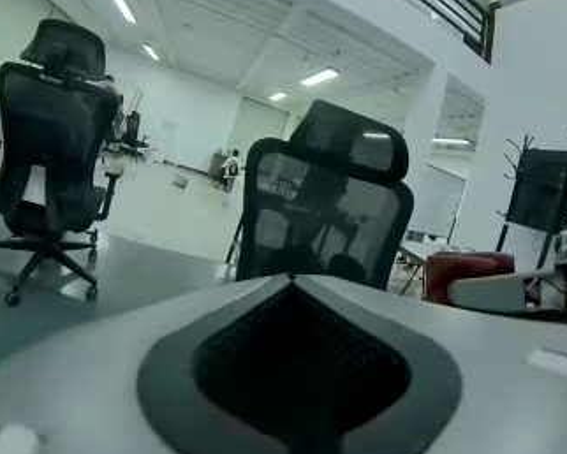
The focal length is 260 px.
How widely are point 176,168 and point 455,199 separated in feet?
16.204

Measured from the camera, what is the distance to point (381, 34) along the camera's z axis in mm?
1836

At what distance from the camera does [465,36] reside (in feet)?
7.256

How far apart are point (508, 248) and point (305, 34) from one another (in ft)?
10.228

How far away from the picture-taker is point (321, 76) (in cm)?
323.8

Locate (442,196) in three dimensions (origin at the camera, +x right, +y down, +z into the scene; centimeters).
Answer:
(203.3, -30.5, 309.4)

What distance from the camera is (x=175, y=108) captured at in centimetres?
471.8

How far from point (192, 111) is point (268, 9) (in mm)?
3118

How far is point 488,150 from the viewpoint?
2.296 meters

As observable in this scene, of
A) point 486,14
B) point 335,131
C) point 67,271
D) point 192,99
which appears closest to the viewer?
point 335,131

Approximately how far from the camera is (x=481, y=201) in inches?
92.22

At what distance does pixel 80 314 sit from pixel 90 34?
1.154 metres

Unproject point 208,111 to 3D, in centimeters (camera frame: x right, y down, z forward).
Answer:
(-156.4, -229.2, 493.9)

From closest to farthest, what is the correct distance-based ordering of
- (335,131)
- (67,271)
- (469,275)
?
(469,275)
(335,131)
(67,271)

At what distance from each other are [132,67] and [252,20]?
10.376 ft

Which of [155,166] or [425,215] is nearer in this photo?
[425,215]

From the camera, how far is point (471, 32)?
2.242 metres

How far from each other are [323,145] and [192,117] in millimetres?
5070

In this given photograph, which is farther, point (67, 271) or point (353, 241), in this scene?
point (67, 271)

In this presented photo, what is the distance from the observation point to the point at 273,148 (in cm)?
63.7

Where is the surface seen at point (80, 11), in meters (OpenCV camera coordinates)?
(-3.707, -3.476, 2.949)

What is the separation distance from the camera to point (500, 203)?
2.126 m
